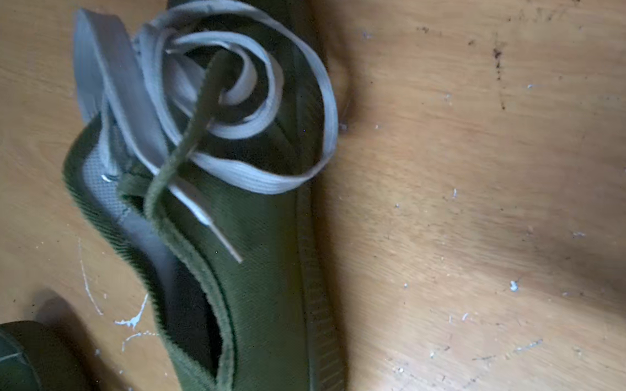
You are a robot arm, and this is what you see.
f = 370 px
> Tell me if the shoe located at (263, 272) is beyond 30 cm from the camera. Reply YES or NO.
NO
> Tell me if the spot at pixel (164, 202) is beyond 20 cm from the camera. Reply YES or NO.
NO
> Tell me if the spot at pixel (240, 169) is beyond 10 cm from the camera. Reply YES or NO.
YES
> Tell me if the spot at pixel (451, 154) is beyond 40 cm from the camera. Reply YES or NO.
NO
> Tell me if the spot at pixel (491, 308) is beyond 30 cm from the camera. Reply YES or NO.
NO
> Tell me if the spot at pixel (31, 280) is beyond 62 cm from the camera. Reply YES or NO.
NO
